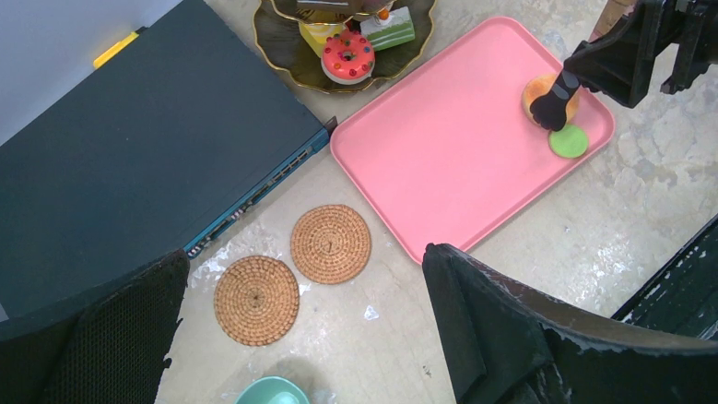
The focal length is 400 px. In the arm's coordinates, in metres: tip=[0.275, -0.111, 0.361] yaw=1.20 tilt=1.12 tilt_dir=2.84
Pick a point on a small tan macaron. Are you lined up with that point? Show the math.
Small tan macaron: pixel (537, 88)
Spot straight below the gripper: (362, 286)
Offset right in the picture ≈ 0.221 m
Offset up in the picture ≈ 0.233 m
Picture right, in the arm's axes = (cos(yaw), sin(yaw)) = (cos(1.20), sin(1.20)) = (0.362, 0.932)
Picture up, in the arm's axes = (-sin(yaw), cos(yaw)) = (-0.932, 0.362)
Move = offset right × picture right + offset up × picture up = 0.221 × (0.362, 0.932) + 0.233 × (-0.932, 0.362) = (-0.137, 0.290) m
Target = tip + move = (0.275, -0.111) + (-0.137, 0.290) = (0.138, 0.179) m
Distance to move = √((-0.137)² + 0.290²) = 0.321 m
Lined up (within 0.02 m)? 0.321 ≥ 0.02, so no
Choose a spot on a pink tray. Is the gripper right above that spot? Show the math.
Pink tray: pixel (448, 173)
Spot straight below the gripper: (362, 286)
Offset right in the picture ≈ 0.111 m
Offset up in the picture ≈ 0.137 m
Picture right, in the arm's axes = (cos(yaw), sin(yaw)) = (cos(1.20), sin(1.20)) = (0.362, 0.932)
Picture up, in the arm's axes = (-sin(yaw), cos(yaw)) = (-0.932, 0.362)
Move = offset right × picture right + offset up × picture up = 0.111 × (0.362, 0.932) + 0.137 × (-0.932, 0.362) = (-0.088, 0.153) m
Target = tip + move = (0.275, -0.111) + (-0.088, 0.153) = (0.187, 0.042) m
Distance to move = √((-0.088)² + 0.153²) = 0.177 m
Lined up (within 0.02 m)? 0.177 ≥ 0.02, so no
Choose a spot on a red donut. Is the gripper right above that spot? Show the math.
Red donut: pixel (347, 53)
Spot straight below the gripper: (362, 286)
Offset right in the picture ≈ -0.009 m
Offset up in the picture ≈ 0.281 m
Picture right, in the arm's axes = (cos(yaw), sin(yaw)) = (cos(1.20), sin(1.20)) = (0.362, 0.932)
Picture up, in the arm's axes = (-sin(yaw), cos(yaw)) = (-0.932, 0.362)
Move = offset right × picture right + offset up × picture up = -0.009 × (0.362, 0.932) + 0.281 × (-0.932, 0.362) = (-0.265, 0.093) m
Target = tip + move = (0.275, -0.111) + (-0.265, 0.093) = (0.010, -0.018) m
Distance to move = √((-0.265)² + 0.093²) = 0.281 m
Lined up (within 0.02 m)? 0.281 ≥ 0.02, so no
